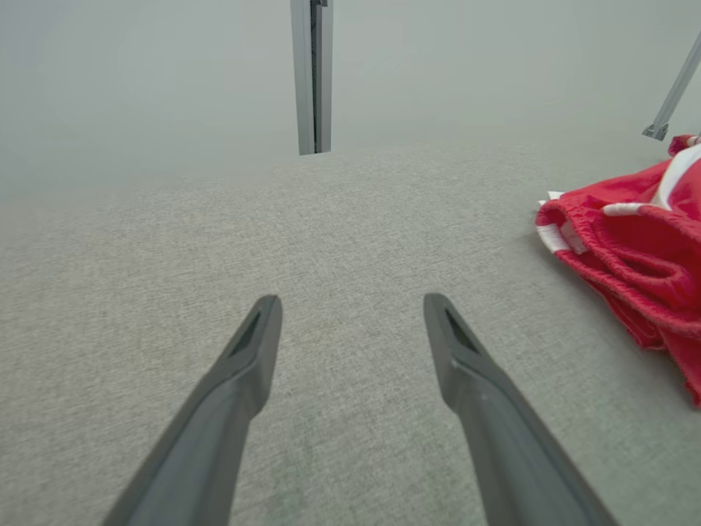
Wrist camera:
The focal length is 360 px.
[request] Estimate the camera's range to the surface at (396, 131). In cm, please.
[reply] 71.2 centimetres
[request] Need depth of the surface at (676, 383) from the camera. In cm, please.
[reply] 16.0 centimetres
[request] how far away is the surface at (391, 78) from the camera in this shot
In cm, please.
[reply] 64.8 centimetres
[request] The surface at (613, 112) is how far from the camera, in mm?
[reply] 846 millimetres
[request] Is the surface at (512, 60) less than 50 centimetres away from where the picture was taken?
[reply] No
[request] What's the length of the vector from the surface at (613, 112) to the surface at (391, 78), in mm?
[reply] 603 millimetres
